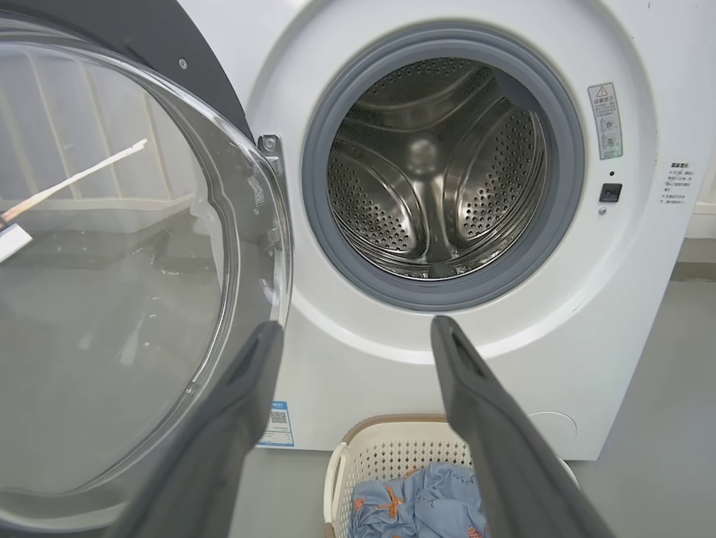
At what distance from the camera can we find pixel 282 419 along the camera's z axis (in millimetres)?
601

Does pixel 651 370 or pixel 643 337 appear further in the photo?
pixel 651 370

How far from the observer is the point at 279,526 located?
543mm

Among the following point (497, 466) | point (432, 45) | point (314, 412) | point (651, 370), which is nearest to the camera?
point (497, 466)

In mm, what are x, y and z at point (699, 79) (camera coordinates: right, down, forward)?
(340, -189, 352)

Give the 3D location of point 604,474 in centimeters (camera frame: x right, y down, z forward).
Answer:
(39.8, 33.3, 59.5)

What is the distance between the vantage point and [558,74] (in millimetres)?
380

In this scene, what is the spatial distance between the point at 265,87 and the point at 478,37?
0.736 feet

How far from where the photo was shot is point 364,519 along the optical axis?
0.501 meters

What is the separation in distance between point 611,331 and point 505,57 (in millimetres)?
366

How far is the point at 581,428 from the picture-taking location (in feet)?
1.851

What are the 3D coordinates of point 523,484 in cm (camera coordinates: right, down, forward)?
(3.0, 3.9, 6.8)

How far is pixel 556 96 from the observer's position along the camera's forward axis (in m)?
0.388

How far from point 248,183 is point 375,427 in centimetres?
40.1

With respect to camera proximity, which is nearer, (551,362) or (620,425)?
(551,362)

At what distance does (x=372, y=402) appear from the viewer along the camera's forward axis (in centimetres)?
57.2

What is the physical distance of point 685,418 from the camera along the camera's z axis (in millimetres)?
690

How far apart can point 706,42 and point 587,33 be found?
11.3cm

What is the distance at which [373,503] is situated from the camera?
51.0cm

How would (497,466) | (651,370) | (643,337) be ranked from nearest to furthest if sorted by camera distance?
1. (497,466)
2. (643,337)
3. (651,370)

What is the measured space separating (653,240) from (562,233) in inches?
3.94

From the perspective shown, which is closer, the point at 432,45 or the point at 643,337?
the point at 432,45

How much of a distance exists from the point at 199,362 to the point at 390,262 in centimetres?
26.2
